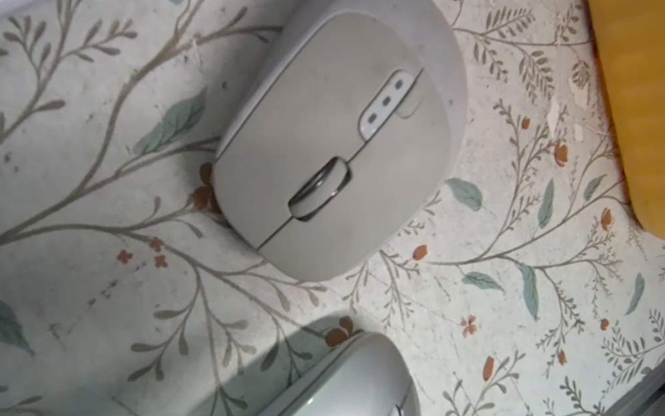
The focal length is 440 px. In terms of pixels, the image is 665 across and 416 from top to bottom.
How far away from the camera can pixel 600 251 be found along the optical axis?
0.896ft

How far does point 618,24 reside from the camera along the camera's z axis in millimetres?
244

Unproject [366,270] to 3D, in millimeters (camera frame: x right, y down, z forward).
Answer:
(12, 23, 173)

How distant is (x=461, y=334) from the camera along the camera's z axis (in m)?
0.205

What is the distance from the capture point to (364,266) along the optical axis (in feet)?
0.565

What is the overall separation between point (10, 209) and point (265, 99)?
0.231 feet

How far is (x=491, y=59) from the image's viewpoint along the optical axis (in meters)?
0.215

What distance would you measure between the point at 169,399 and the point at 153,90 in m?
0.086

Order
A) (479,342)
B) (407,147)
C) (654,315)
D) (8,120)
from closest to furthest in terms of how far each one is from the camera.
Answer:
(8,120), (407,147), (479,342), (654,315)

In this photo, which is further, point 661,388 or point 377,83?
point 661,388

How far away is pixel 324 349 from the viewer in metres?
0.161

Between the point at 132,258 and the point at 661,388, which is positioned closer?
the point at 132,258

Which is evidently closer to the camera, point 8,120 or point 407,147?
point 8,120

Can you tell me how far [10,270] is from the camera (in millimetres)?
102

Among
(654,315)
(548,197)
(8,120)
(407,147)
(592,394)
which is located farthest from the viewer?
(654,315)

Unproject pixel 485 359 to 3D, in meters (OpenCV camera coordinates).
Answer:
(0.069, 0.067, 0.215)

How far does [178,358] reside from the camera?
0.127m

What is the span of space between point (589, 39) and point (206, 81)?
214mm

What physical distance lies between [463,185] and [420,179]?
0.243ft

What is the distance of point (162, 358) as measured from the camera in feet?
0.408

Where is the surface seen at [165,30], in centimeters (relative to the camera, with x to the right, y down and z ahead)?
(-4.9, -4.7, 12.8)

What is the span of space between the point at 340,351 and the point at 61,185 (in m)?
0.099

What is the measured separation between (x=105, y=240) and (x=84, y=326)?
0.91 inches
